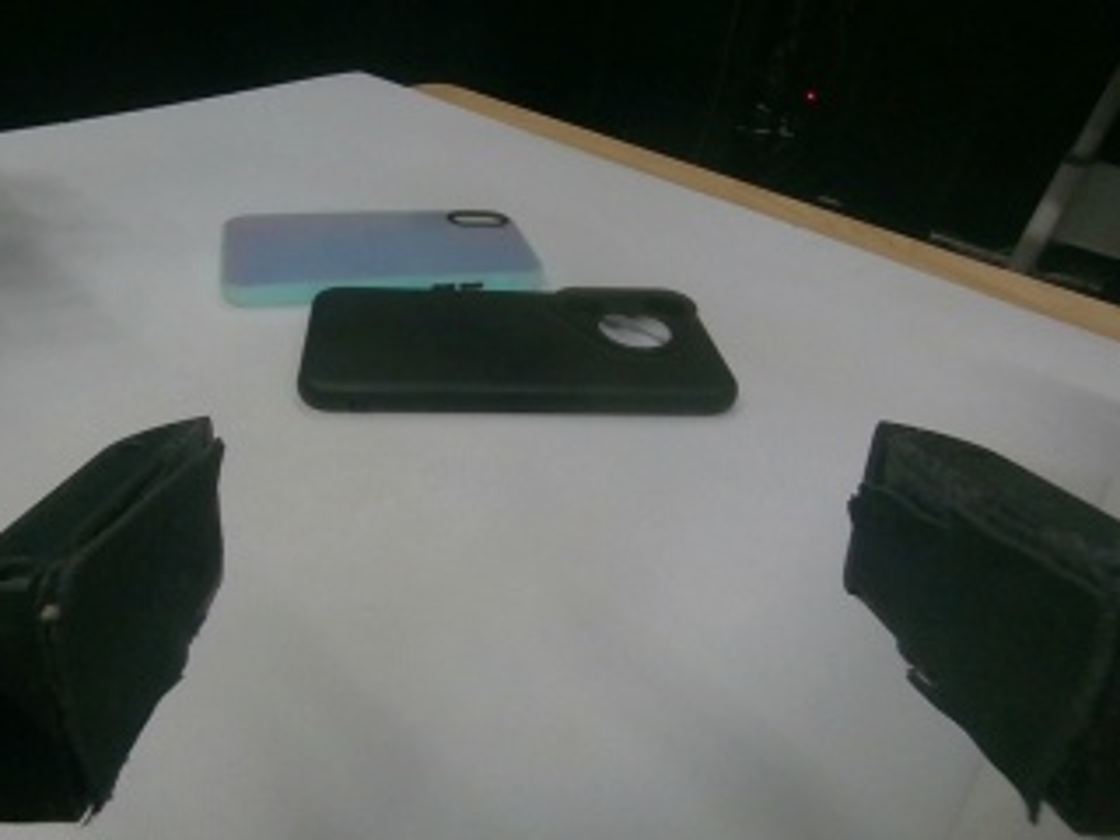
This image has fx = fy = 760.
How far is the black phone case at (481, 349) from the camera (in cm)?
29.5
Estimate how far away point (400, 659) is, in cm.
19.6
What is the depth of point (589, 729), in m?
0.183
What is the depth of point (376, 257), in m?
0.361
